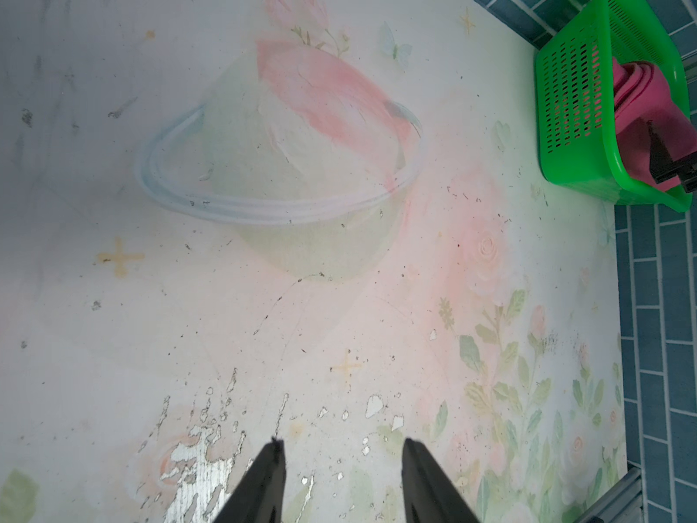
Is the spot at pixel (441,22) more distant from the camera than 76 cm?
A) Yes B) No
B)
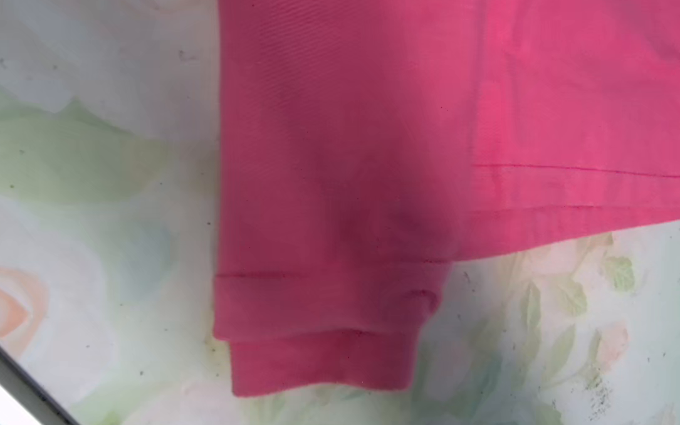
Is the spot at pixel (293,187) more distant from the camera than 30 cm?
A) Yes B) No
B)
